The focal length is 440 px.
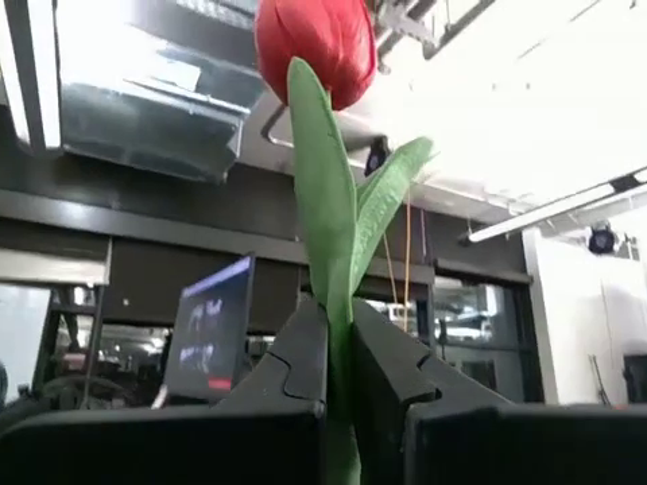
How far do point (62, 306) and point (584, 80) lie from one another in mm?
3633

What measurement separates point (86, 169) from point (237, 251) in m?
1.267

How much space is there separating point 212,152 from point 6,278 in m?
1.550

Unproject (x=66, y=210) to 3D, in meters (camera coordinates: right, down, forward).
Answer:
(-1.776, -0.219, 2.930)

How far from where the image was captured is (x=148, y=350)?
3.220 meters

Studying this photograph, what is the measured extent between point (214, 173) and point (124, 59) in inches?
47.37

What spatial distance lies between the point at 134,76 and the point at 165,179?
3.977 feet

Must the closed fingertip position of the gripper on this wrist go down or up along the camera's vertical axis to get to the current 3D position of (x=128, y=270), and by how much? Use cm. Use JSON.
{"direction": "down", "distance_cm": 18.4}

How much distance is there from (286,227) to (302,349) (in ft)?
12.401

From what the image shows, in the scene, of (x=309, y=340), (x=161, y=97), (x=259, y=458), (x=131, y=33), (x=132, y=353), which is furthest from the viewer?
(x=132, y=353)

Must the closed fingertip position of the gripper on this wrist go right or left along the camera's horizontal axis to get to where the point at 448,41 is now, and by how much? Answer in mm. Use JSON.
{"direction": "right", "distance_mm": 610}

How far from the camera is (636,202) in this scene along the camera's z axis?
15.909ft

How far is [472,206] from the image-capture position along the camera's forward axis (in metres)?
4.535

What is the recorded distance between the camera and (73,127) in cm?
270.2

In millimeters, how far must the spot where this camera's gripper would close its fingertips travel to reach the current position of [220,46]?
2222

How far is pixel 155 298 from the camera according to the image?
3210 mm

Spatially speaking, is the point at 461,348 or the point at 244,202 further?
the point at 461,348

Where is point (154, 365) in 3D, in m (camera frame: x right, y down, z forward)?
(-1.269, 0.923, 3.213)

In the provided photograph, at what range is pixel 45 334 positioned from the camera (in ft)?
8.785

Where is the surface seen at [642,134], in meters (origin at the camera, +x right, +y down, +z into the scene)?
(2.245, -0.767, 3.171)

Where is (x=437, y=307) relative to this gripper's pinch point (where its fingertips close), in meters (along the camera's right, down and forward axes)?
(1.202, 0.678, 4.619)

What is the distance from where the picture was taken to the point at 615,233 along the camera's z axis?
5137 millimetres

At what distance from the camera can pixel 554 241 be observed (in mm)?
5500

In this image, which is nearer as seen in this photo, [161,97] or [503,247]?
[161,97]

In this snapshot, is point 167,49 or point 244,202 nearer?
point 167,49

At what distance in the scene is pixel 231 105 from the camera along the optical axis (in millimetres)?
2471

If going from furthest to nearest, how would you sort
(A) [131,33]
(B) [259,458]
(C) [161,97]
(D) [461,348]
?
(D) [461,348], (C) [161,97], (A) [131,33], (B) [259,458]
